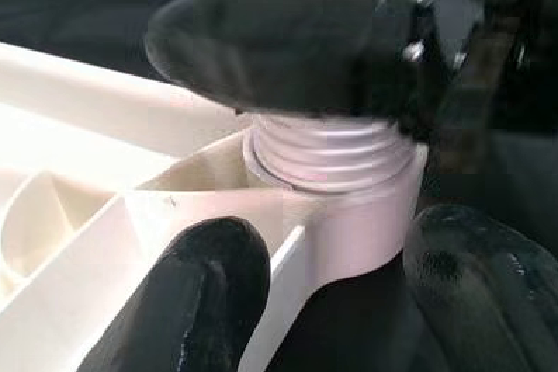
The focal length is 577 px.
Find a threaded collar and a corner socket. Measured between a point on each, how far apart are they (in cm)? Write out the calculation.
Threaded collar: at (325, 147), depth ≈ 13.9 cm
Corner socket: at (346, 190), depth ≈ 14.6 cm
Difference across the image ≈ 1.2 cm
Depth difference = 14.6 − 13.9 = 0.7 cm
Distance = √(difference across the image² + depth difference²) = √(1.2² + 0.7²) = 1.4 cm
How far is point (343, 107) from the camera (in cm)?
10.5
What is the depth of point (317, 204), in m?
0.15
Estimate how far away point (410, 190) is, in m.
0.16
